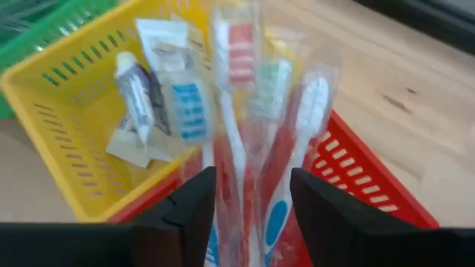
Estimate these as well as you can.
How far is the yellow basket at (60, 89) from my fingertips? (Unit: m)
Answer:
0.156m
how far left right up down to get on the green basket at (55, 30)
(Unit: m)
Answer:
Left 0.133m / up 0.065m
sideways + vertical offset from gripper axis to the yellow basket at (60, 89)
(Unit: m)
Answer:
Left 0.135m / up 0.026m
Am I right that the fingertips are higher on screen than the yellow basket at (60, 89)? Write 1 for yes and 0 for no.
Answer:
0
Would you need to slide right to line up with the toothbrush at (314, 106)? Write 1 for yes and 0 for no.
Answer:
1
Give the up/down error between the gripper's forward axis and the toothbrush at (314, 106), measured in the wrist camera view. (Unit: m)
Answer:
Up 0.025m
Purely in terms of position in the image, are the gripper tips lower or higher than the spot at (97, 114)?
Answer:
Lower
